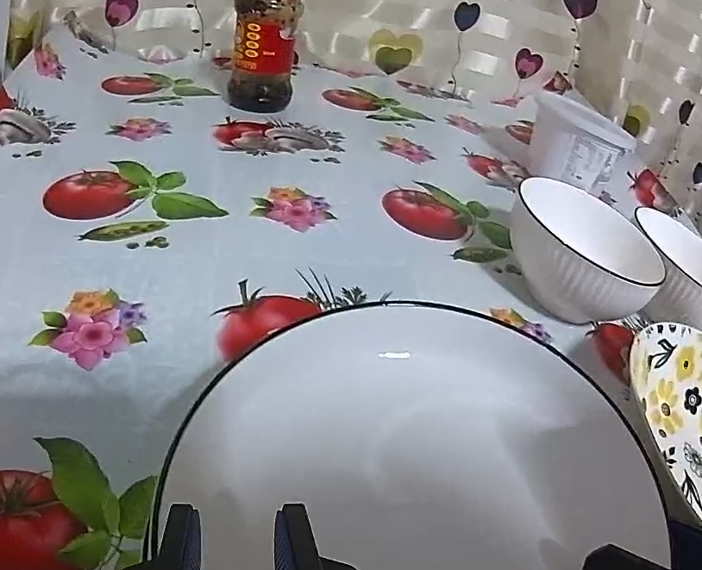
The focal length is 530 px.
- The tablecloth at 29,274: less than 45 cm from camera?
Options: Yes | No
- Yes
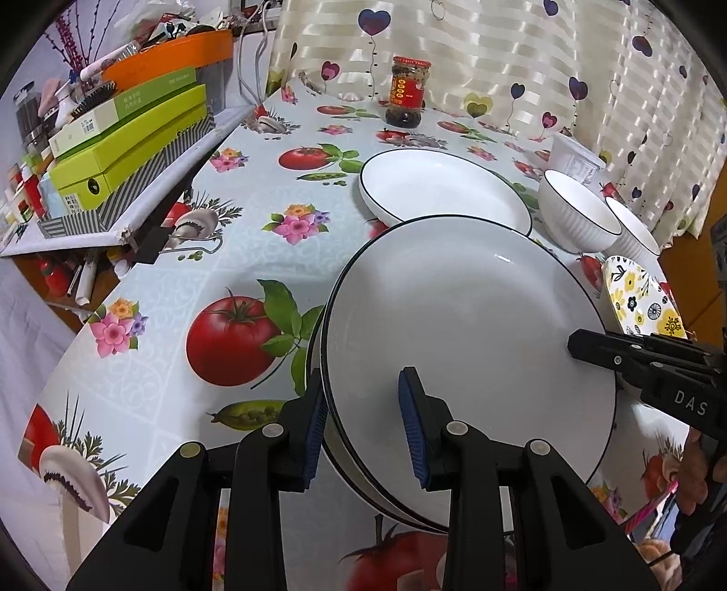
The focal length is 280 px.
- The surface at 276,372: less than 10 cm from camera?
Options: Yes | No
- No
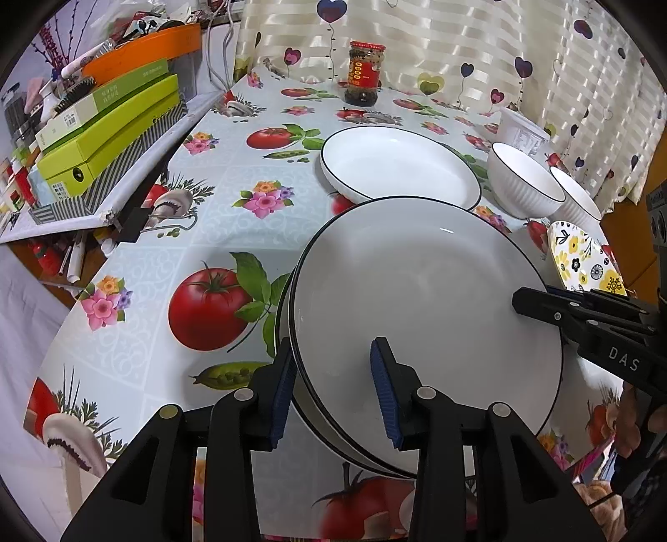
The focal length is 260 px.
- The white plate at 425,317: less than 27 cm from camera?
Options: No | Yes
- Yes
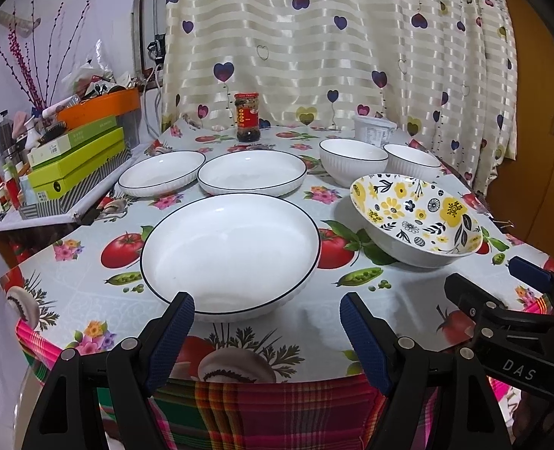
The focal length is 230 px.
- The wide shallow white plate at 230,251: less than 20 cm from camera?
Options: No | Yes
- No
